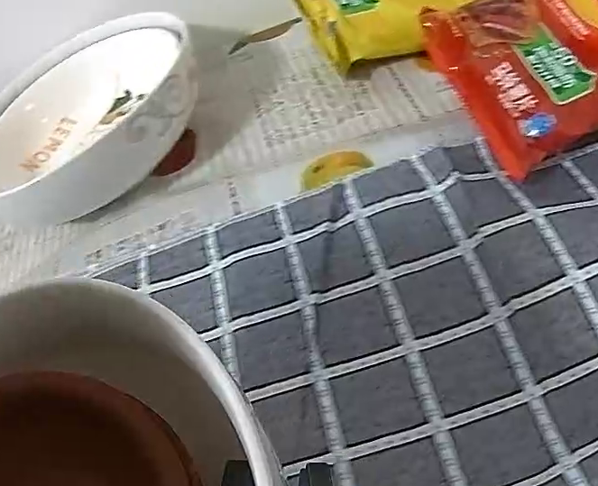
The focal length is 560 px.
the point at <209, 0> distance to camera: 440 mm.
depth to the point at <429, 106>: 340 mm.
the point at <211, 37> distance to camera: 464 mm.
